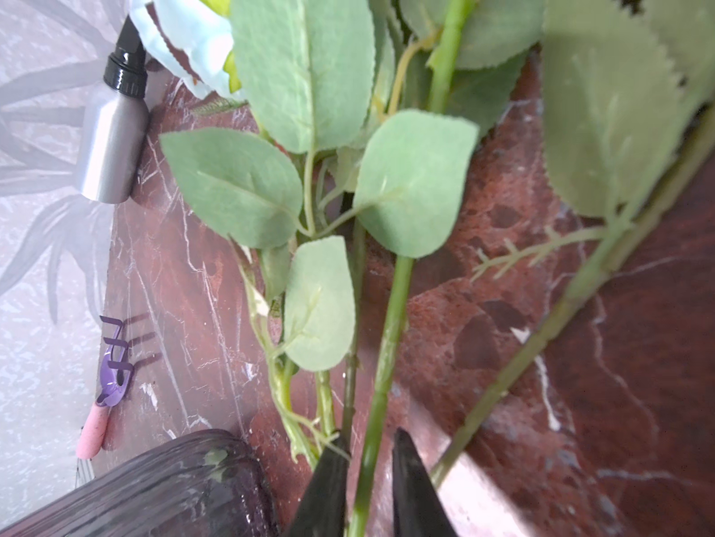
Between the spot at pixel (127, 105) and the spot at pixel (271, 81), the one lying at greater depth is the spot at pixel (127, 105).
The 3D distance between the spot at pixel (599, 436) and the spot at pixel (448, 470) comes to 46 millimetres.
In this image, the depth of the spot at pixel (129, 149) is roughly 320 millimetres.
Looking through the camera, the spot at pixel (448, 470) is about 100 millimetres away.
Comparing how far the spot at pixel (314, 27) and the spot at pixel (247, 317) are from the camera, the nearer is the spot at pixel (314, 27).
